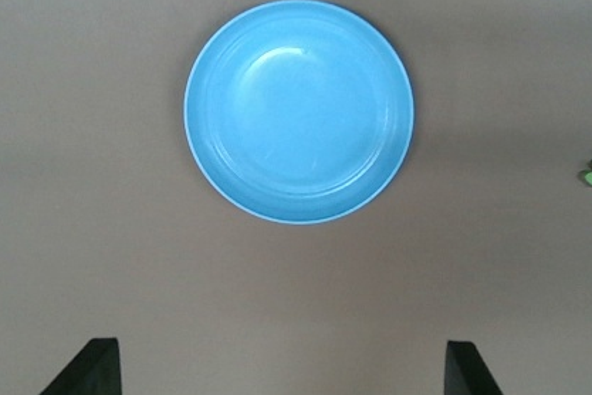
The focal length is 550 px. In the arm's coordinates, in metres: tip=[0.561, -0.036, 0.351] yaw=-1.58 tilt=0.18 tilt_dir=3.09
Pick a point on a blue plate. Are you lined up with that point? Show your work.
Blue plate: at (300, 111)
Going straight down, the gripper lands at: (308, 130)
Gap right in the image ~ -0.006 m
Gap up in the image ~ 0.018 m
Image right, in the arm's axes = (cos(yaw), sin(yaw)) = (cos(-1.58), sin(-1.58)) = (-0.009, -1.000)
Image up, in the arm's axes = (-sin(yaw), cos(yaw)) = (1.000, -0.009)
Move = gap right * image right + gap up * image up = -0.006 * (-0.009, -1.000) + 0.018 * (1.000, -0.009) = (0.018, 0.006) m
New position = tip + move = (0.561, -0.036) + (0.018, 0.006) = (0.579, -0.030) m
Length of the move = sqrt(0.018**2 + 0.006**2) = 0.019 m
Lined up (within 0.02 m)? 0.019 < 0.02, so yes
